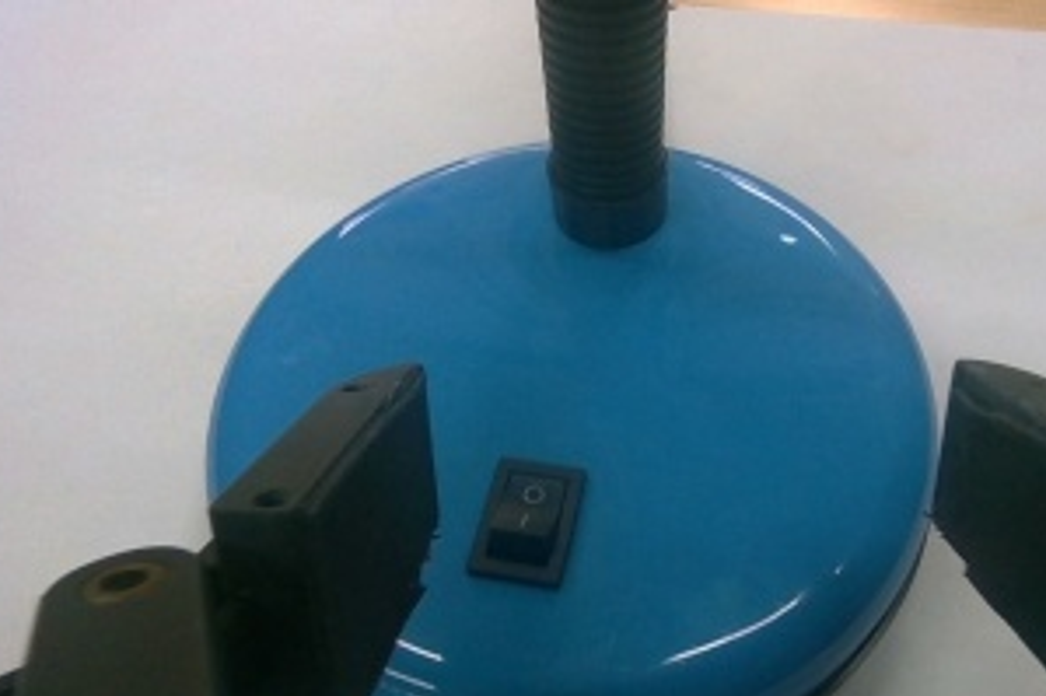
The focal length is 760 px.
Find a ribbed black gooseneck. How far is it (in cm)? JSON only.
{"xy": [610, 138], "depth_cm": 14.4}
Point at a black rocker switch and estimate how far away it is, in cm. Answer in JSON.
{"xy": [523, 543], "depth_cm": 12.1}
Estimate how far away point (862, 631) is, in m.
0.128
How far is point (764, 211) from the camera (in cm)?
16.8
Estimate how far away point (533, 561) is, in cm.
12.2
